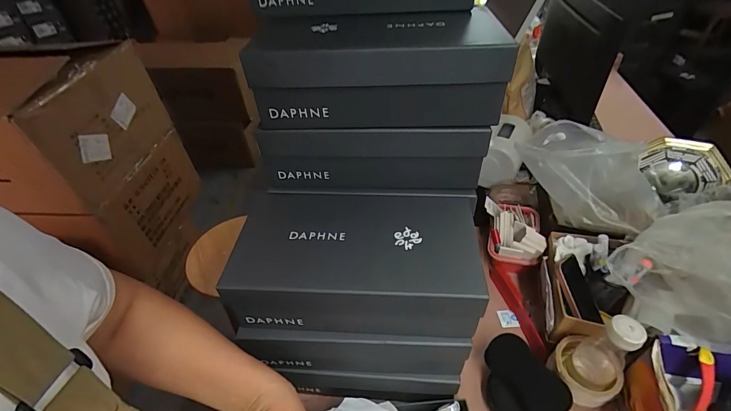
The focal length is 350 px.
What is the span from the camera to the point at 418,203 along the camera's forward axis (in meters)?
0.49

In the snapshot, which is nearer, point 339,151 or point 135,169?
point 339,151

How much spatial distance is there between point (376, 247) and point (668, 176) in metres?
0.77

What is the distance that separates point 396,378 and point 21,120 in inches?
38.00

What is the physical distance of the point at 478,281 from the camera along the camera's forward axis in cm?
37.7

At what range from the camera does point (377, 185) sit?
505 millimetres

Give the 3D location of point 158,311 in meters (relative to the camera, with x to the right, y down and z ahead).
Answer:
(-0.211, 0.109, 0.361)

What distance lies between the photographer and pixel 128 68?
41.69 inches

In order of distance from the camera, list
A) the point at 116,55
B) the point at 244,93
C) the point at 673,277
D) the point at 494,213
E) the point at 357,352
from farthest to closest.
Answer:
the point at 244,93
the point at 116,55
the point at 494,213
the point at 673,277
the point at 357,352

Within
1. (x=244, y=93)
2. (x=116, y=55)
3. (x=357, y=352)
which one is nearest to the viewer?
(x=357, y=352)

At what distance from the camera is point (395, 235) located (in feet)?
1.43

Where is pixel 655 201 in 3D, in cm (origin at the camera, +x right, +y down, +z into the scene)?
(55.9, -0.9, 67.9)

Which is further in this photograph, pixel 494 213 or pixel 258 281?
pixel 494 213

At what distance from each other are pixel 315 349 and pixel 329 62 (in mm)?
360

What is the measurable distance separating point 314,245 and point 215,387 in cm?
18.1

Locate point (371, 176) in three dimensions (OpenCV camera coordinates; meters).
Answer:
(0.009, -0.041, 0.494)

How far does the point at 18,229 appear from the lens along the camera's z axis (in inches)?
9.18

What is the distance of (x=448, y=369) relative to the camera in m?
0.48

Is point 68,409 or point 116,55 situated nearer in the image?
point 68,409

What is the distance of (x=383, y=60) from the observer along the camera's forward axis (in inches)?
15.81

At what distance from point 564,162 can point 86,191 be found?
1.16 meters

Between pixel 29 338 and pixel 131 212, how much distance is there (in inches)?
42.48

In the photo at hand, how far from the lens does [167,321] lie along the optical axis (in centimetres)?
35.9
